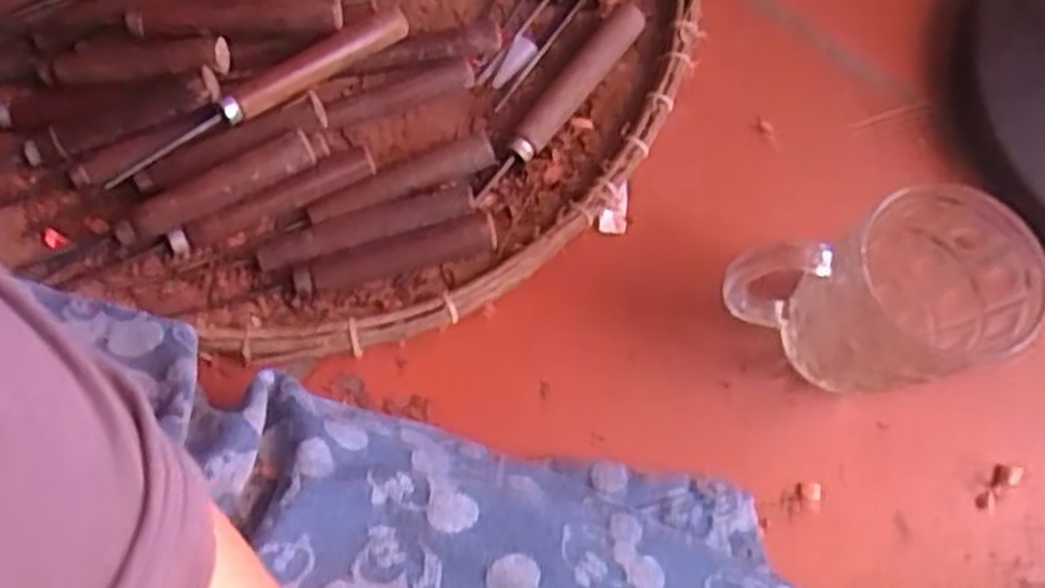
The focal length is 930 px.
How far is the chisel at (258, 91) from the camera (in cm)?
50.3
